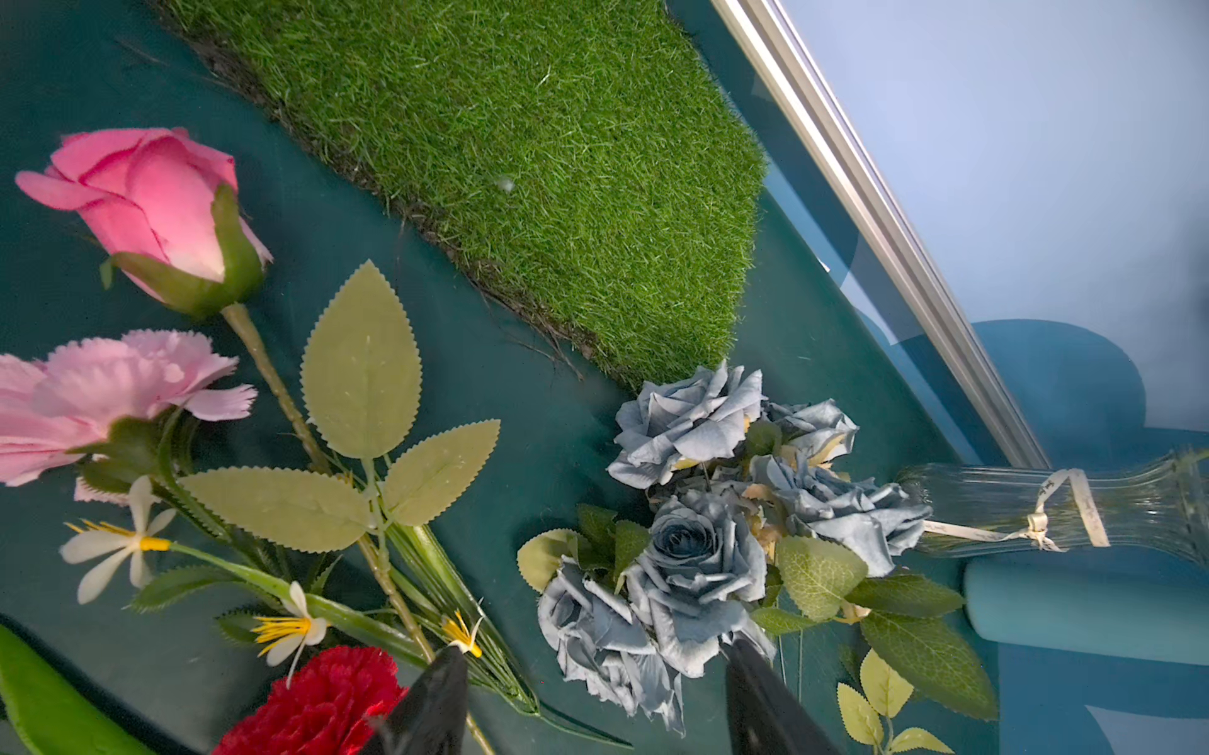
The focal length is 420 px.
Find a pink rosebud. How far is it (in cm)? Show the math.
Location: (149, 202)
Edge pixels: (111, 261), (207, 146)
Size in the image = √((207 − 111)² + (261 − 146)²) = 150 px
Actual size ≈ 4.8 cm
Distance = focal length × actual size / size in the image = 420 × 4.8 / 150 = 13.4 cm
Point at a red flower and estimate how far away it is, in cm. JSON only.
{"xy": [319, 706], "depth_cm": 14.3}
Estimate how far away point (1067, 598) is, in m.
0.49
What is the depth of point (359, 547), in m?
0.17
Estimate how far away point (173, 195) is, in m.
0.14
